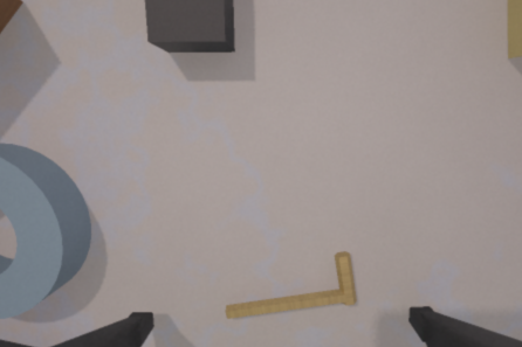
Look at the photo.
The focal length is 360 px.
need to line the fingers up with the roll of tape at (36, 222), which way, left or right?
Left

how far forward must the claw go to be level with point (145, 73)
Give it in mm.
6mm

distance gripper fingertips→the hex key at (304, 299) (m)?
0.012m

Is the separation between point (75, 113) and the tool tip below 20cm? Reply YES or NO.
YES

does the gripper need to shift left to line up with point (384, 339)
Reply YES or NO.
NO

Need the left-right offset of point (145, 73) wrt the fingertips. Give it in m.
0.051m to the left

